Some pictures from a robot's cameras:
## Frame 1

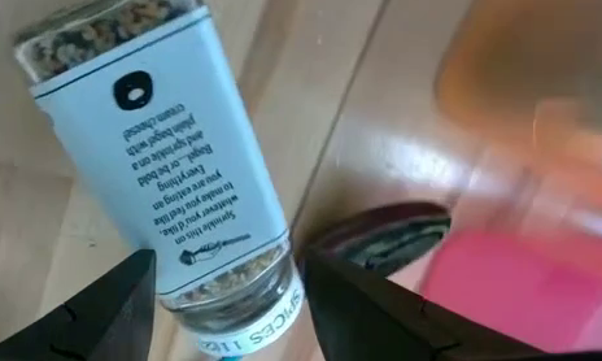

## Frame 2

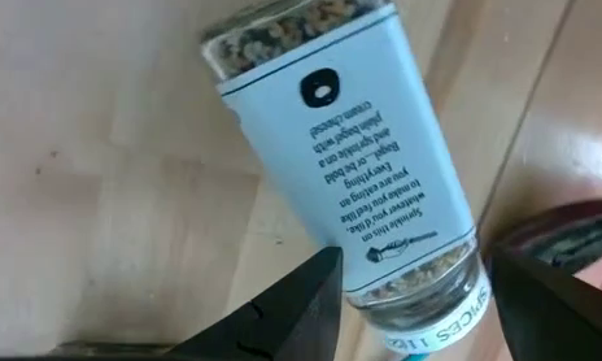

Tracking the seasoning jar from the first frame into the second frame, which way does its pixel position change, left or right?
Right
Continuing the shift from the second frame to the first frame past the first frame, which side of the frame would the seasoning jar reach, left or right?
Left
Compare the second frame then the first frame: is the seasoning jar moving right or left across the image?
Left
